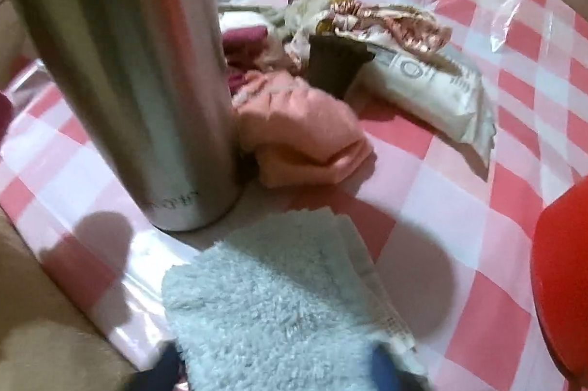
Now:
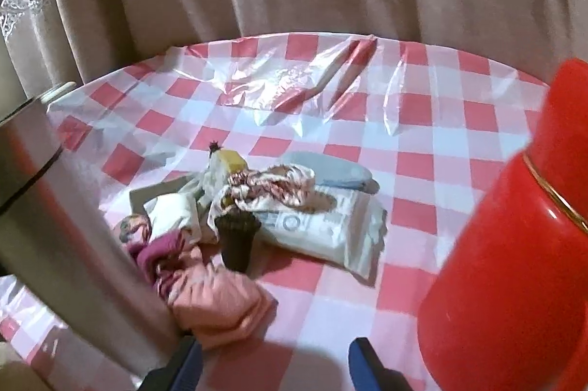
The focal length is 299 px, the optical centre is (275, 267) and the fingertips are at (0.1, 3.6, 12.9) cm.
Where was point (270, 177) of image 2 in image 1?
[392, 13]
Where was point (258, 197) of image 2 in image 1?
[370, 31]
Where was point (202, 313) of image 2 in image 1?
[286, 126]
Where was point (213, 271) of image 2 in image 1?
[306, 84]
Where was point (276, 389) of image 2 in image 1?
[372, 265]
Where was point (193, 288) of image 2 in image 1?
[273, 96]
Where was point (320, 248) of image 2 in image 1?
[441, 110]
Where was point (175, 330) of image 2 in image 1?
[231, 148]
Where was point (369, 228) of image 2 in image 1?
[484, 118]
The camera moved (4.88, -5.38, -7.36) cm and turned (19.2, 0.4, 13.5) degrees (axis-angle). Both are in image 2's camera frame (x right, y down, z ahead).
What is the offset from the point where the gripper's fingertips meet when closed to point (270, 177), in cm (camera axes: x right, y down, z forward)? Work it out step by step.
In image 1: (392, 13)
Lens distortion: too large to triangulate
Depth by eye ≈ 26.8 cm
Right of the camera ≈ -0.5 cm
Down from the camera ≈ -8.3 cm
Offset = (right, down, depth) - fingertips = (-0.5, -8.3, 26.8) - (0.1, 3.6, 12.9) = (-0.6, -11.9, 13.9) cm
If I closed now, would that point be between the fingertips? no
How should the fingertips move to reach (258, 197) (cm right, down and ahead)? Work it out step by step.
In image 1: (370, 31)
Lens distortion: too large to triangulate
Depth by eye ≈ 28.0 cm
Right of the camera ≈ -1.7 cm
Down from the camera ≈ -6.7 cm
Offset = (right, down, depth) - fingertips = (-1.7, -6.7, 28.0) - (0.1, 3.6, 12.9) = (-1.8, -10.3, 15.1) cm
If I closed now, would that point be between the fingertips? no
